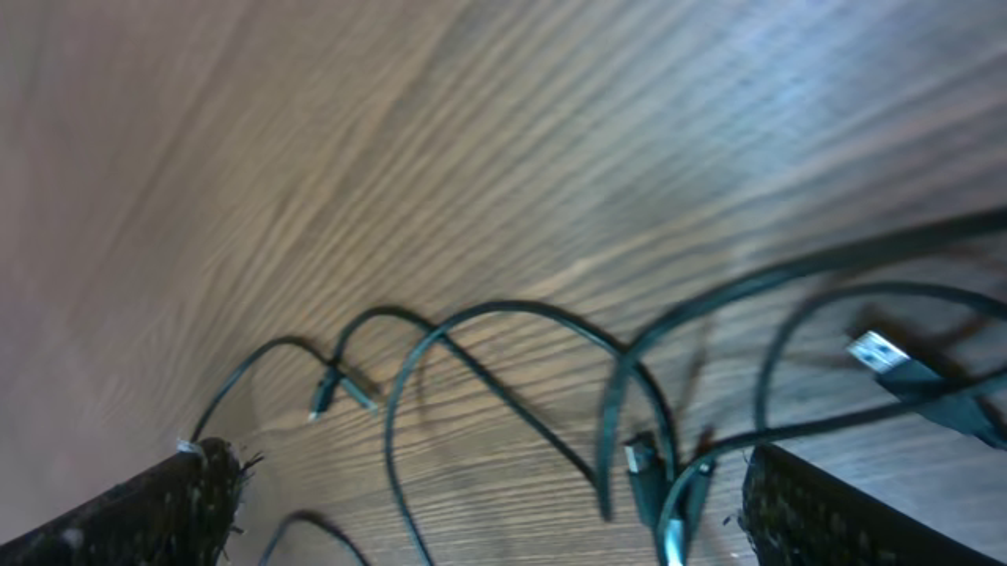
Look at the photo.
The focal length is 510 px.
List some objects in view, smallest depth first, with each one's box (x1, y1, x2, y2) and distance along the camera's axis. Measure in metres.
1. black USB connector: [848, 330, 1007, 450], 0.162 m
2. black cable: [595, 208, 1007, 484], 0.165 m
3. black cable: [260, 511, 370, 566], 0.390 m

